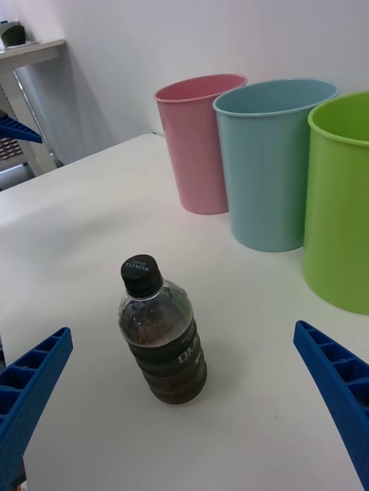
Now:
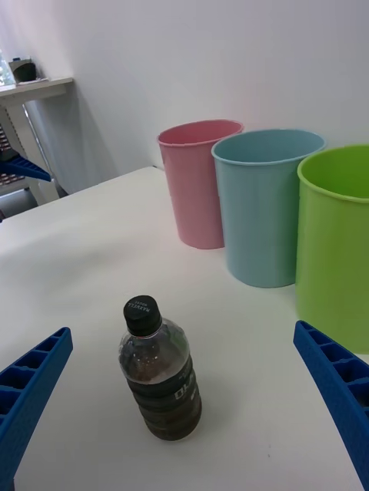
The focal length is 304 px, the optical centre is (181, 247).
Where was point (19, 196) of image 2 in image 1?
[18, 171]
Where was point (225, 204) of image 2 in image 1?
[229, 162]
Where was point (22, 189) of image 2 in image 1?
[21, 165]
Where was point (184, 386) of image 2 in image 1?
[188, 349]
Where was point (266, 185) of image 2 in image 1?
[273, 138]
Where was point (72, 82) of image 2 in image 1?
[64, 44]
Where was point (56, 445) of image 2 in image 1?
[61, 410]
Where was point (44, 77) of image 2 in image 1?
[34, 39]
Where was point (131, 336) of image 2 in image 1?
[130, 299]
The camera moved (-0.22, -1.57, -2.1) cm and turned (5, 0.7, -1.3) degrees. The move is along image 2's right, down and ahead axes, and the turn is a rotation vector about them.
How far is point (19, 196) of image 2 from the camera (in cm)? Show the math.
In image 1: (18, 171)
Lens distortion: small
Corrected for the turn = (18, 171) rotated by (-5, -0.7, 1.3) degrees = (18, 195)
Disparity in x = 18 − 19 = -1 px, too small to triangulate
Depth ≈ 331.7 cm
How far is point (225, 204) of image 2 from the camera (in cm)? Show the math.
In image 1: (229, 162)
Lens distortion: small
Corrected for the turn = (229, 162) rotated by (-5, -0.7, 1.3) degrees = (226, 191)
Disparity in y = 191 − 204 = -13 px
Pixels from centre = 191 − 247 = -56 px
Depth = (focal length × move down − pixels from centre × move ahead) ÷ disparity = (304 × (-1.57) − (-56) × (-2.1)) ÷ (-13) = (-477.28 − 117.6) ÷ (-13) = -594.88 ÷ (-13) = 45.8 cm
